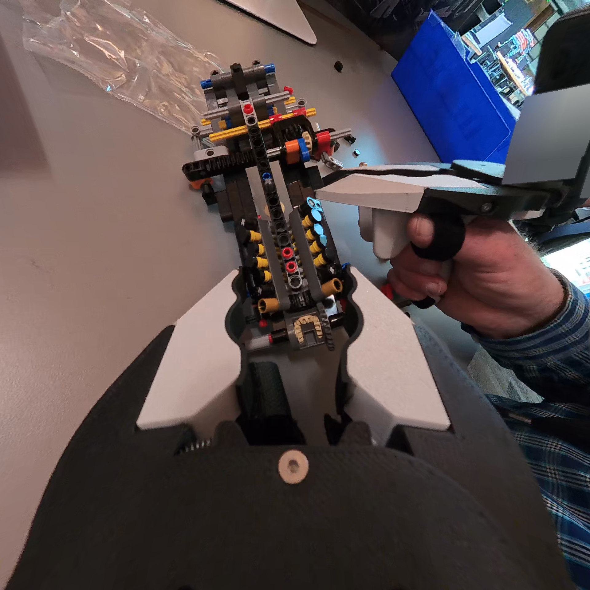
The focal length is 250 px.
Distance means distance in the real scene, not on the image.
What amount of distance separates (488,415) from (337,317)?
0.084 meters

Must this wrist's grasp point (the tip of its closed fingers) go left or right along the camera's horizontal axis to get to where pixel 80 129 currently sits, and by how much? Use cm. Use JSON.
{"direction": "left", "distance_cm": 12.9}

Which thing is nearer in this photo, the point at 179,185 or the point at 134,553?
the point at 134,553

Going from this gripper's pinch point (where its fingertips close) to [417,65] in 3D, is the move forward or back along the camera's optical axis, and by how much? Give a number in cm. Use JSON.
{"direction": "forward", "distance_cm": 33.6}

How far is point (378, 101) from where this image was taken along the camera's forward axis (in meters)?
0.435

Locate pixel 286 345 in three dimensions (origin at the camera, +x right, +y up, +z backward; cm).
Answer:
(-0.6, -3.5, -17.1)

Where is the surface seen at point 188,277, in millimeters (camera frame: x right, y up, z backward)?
(-65, 11, -151)

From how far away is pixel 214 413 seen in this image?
0.066 metres

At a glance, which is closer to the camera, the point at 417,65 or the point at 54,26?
the point at 54,26

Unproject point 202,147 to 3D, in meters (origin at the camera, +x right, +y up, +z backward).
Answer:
(-0.065, 0.104, -0.174)

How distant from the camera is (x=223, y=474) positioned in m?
0.048

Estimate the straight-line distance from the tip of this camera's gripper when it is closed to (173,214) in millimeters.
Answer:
88

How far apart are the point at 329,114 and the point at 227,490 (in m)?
0.395

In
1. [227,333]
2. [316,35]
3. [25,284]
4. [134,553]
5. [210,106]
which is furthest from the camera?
[316,35]

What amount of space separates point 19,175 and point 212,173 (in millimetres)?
95

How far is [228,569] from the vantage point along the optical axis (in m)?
0.038

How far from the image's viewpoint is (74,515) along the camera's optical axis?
46 mm

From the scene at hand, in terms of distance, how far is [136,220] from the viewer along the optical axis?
147 mm

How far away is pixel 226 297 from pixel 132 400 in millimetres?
50

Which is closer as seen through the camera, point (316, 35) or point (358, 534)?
point (358, 534)

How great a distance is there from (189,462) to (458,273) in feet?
0.725

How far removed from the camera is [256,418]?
5.35 inches

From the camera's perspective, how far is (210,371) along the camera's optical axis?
0.073 metres

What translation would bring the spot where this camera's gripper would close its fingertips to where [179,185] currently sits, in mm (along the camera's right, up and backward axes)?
(-80, 60, -19)

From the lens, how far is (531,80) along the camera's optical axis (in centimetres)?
320.3

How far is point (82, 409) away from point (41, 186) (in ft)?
0.375

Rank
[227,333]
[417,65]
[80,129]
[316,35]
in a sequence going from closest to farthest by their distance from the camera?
[227,333] → [80,129] → [316,35] → [417,65]
